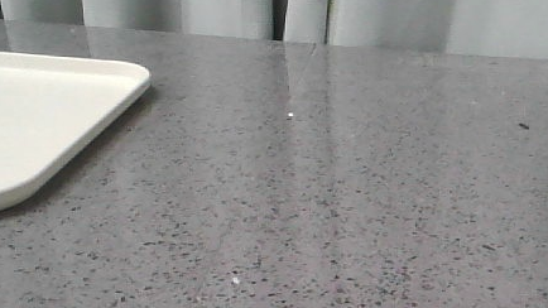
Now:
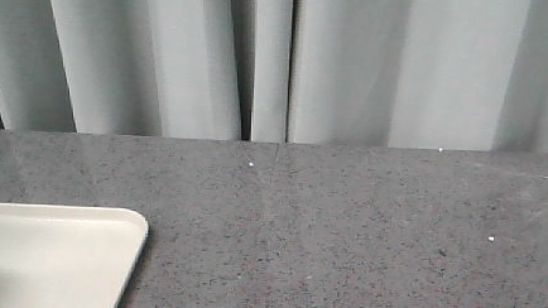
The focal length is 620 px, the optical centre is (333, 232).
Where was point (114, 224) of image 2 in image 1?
[110, 81]
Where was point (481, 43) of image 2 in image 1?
out of view
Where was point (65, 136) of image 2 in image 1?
[69, 27]
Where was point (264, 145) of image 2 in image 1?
[299, 44]
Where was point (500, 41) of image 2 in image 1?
out of view
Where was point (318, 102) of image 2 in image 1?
out of view
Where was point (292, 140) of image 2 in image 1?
[332, 43]
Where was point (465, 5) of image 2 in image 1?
out of view
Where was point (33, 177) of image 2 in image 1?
[24, 49]
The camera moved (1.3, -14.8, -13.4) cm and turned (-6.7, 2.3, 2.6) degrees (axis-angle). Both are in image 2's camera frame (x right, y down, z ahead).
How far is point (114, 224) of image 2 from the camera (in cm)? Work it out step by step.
Same point in image 1: (110, 81)
Lens distortion: small
Corrected for the turn = (110, 81) rotated by (6.7, -2.3, -2.6) degrees = (64, 10)
Disparity in y = 10 − 224 = -214 px
Pixels from centre = 10 − 232 = -222 px
Depth = (focal length × move down − pixels from centre × move ahead) / disparity = (620 × (-14.8) − (-222) × (-13.4)) / (-214) = (-9176 − 2974.8) / (-214) = -12150.8 / (-214) = 56.8 cm
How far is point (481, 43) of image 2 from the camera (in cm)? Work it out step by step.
Same point in image 1: out of view, so can't triangulate
Depth by eye ≈ 65.0 cm
